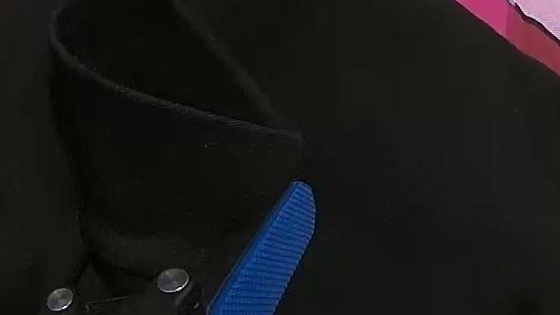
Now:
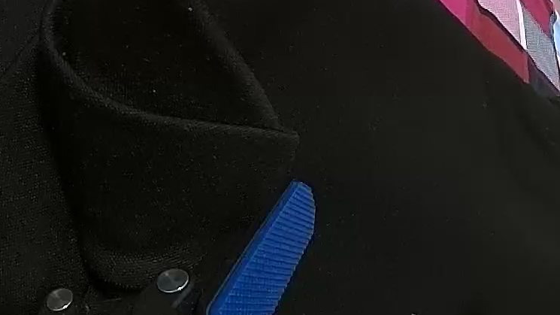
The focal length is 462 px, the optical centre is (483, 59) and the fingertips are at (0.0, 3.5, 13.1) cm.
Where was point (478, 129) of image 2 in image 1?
[510, 135]
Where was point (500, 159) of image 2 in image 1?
[538, 165]
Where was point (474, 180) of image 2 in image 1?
[505, 187]
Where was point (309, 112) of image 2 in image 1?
[316, 113]
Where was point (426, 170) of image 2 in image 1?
[447, 177]
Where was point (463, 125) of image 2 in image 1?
[492, 131]
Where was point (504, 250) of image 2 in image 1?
[539, 261]
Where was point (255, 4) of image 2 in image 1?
[256, 17]
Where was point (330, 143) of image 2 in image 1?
[337, 149]
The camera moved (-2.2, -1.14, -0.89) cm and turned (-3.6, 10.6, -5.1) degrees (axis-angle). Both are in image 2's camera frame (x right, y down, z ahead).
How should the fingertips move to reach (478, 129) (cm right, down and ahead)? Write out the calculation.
Same point in image 1: (510, 135)
Lens distortion: small
With the camera's turn undone = (510, 135) rotated by (3.6, -10.6, 5.1) degrees = (419, 104)
Parallax in x = 419 - 478 = -59 px
Pixels from centre = 419 - 483 = -64 px
Depth = (focal length × move right - pixels from centre × move ahead) / parallax = (462 × (-2.2) - (-64) × (-0.89)) / (-59) = (-1016.4 - 56.96) / (-59) = -1073.36 / (-59) = 18.2 cm
Right of the camera = (x - centre x) × depth / focal length = (478 - 483) × 18.2 / 462 = -0.2 cm
Down from the camera = (y - centre y) × depth / focal length = (129 - 59) × 18.2 / 462 = 2.8 cm
Offset = (right, down, depth) - fingertips = (-0.2, 2.8, 18.2) - (0.0, 3.5, 13.1) = (-0.2, -0.7, 5.1) cm
Between the fingers? no
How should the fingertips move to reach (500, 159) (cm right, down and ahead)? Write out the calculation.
Same point in image 1: (538, 165)
Lens distortion: small
With the camera's turn undone = (538, 165) rotated by (3.6, -10.6, 5.1) degrees = (444, 135)
Parallax in x = 444 - 500 = -56 px
Pixels from centre = 444 - 483 = -39 px
Depth = (focal length × move right - pixels from centre × move ahead) / parallax = (462 × (-2.2) - (-39) × (-0.89)) / (-56) = (-1016.4 - 34.71) / (-56) = -1051.11 / (-56) = 18.8 cm
Right of the camera = (x - centre x) × depth / focal length = (500 - 483) × 18.8 / 462 = 0.7 cm
Down from the camera = (y - centre y) × depth / focal length = (159 - 59) × 18.8 / 462 = 4.1 cm
Offset = (right, down, depth) - fingertips = (0.7, 4.1, 18.8) - (0.0, 3.5, 13.1) = (0.7, 0.6, 5.7) cm
Between the fingers? no
